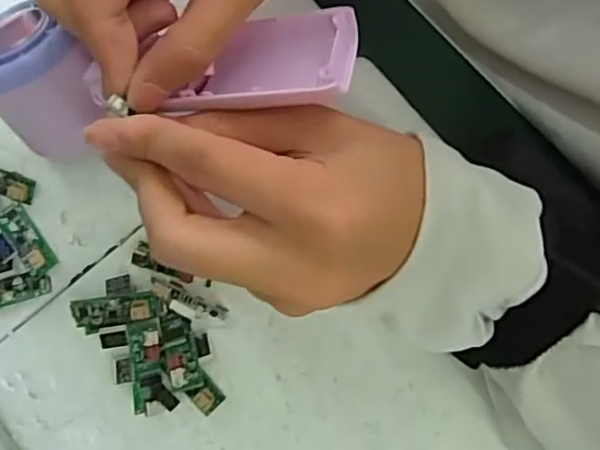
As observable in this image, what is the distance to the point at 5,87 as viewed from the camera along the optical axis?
22.6 cm

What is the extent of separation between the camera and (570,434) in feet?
0.85

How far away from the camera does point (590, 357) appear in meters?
0.25

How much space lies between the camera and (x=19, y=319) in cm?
29.5

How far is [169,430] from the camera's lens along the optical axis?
300 millimetres

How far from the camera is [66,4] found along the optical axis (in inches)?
7.69

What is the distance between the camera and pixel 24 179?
0.29 m

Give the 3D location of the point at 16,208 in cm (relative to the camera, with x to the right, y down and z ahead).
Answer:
(-14.3, -0.8, 28.9)

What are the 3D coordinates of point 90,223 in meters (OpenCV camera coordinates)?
(-0.107, -0.002, 0.299)

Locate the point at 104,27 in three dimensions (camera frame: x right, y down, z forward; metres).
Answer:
(-0.067, -0.067, 0.190)

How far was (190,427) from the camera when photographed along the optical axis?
30.1 cm

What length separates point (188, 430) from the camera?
11.85 inches
